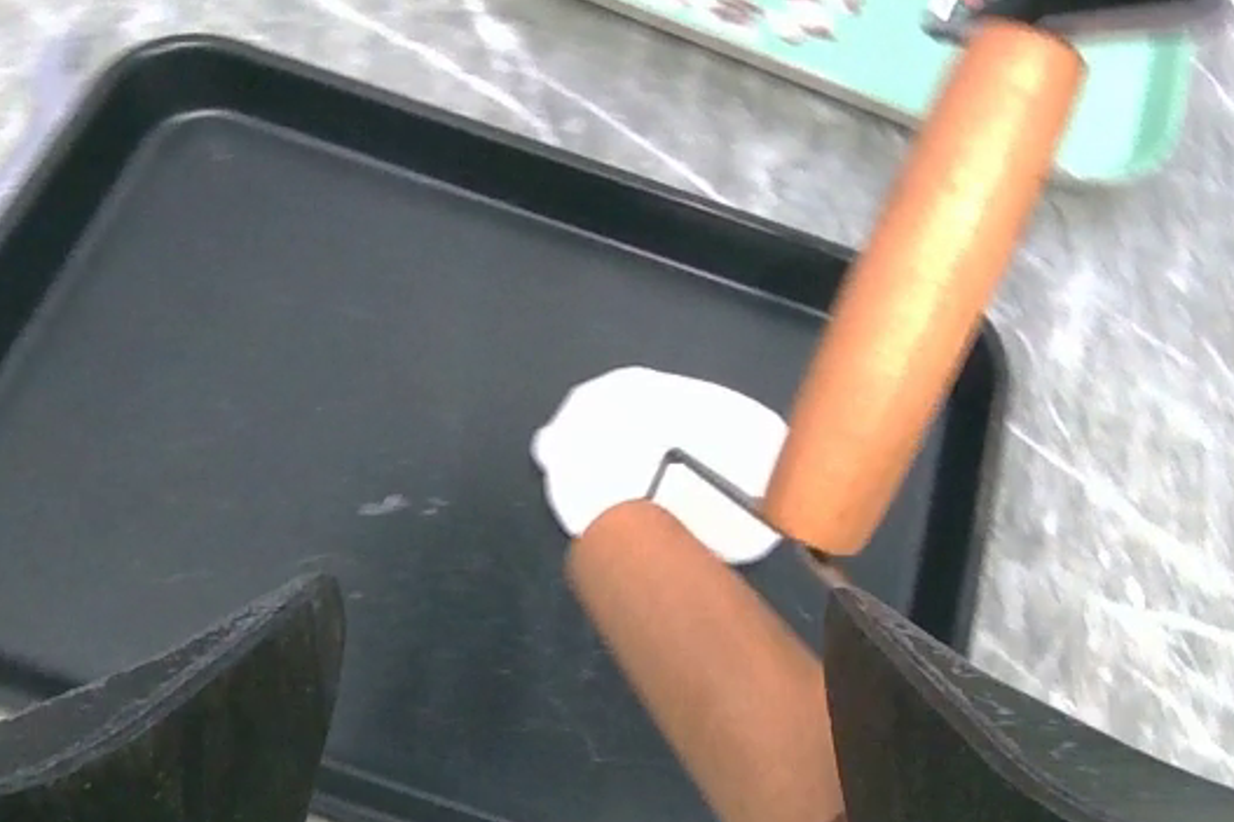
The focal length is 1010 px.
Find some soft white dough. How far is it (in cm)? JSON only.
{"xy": [631, 413], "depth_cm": 35.5}
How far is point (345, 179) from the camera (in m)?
0.379
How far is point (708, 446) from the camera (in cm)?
35.3
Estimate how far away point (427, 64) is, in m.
0.405
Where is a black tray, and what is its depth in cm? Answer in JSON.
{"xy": [300, 289], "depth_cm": 36.0}
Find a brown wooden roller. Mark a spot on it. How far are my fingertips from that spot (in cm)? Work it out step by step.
Where the fingertips would meet: pixel (583, 607), depth ≈ 14.9 cm
Brown wooden roller: pixel (935, 258), depth ≈ 16.3 cm
Forward = object depth - fingertip depth = 16.3 - 14.9 = 1.4 cm
Right of the fingertips ≈ 5.6 cm
Down from the fingertips ≈ -5.5 cm
Total distance = sqrt(forward^2 + right^2 + down^2) = sqrt(1.4^2 + 5.6^2 + (-5.5)^2) = 8.0 cm
